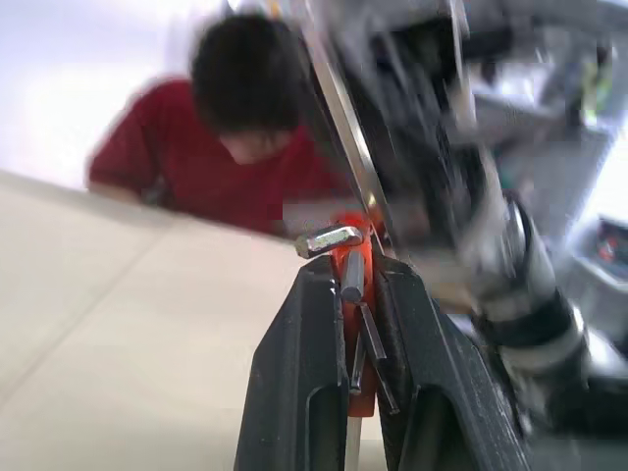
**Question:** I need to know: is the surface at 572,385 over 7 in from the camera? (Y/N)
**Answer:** Y

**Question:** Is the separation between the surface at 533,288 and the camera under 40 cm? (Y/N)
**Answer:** Y

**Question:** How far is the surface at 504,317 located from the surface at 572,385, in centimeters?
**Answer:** 7.6 cm

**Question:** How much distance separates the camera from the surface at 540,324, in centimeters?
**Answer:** 26.1 cm

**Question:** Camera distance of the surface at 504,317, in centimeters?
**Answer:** 26.4 cm

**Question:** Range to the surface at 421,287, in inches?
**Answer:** 3.0 in

